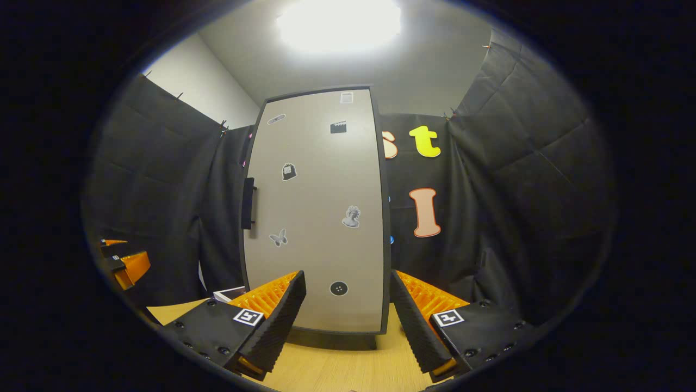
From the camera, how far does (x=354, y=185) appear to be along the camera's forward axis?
1.225 feet

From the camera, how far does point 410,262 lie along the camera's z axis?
0.85 m

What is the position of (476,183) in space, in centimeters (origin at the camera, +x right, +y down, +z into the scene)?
(49.6, -7.2, 54.2)

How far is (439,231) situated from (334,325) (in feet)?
2.51

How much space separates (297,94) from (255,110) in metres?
2.23

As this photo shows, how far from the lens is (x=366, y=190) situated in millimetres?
369

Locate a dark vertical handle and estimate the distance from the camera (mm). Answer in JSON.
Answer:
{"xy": [248, 202], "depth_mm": 363}

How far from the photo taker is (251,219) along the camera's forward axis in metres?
0.37

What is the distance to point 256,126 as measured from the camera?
0.43 meters

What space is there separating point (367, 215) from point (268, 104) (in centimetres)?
51.1

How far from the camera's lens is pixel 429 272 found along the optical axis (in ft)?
2.63

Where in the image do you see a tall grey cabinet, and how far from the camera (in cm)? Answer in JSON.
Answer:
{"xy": [318, 218], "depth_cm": 36.4}

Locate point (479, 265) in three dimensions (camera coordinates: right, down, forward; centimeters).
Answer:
(54.2, 31.0, 52.0)

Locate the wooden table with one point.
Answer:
[326,370]

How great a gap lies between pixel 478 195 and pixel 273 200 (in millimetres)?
692

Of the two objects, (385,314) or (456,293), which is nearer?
(385,314)

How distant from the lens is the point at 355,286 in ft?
1.08

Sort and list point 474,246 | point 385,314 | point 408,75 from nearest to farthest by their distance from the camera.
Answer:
point 385,314
point 474,246
point 408,75

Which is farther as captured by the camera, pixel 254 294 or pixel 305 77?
pixel 305 77

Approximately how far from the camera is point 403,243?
0.89m
